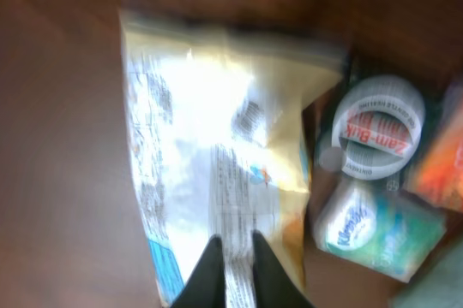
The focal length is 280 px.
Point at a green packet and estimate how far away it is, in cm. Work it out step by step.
Location: (376, 229)
Edges: (325, 208), (430, 249)
Size in the image = √((430 − 325)² + (249 − 208)²) = 113 px
Physical size ≈ 7.4 cm
Depth = focal length × physical size / size in the image = 280 × 7.4 / 113 = 18.3 cm
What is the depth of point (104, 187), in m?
0.217
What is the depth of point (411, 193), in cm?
19.2
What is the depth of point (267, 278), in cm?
6.4
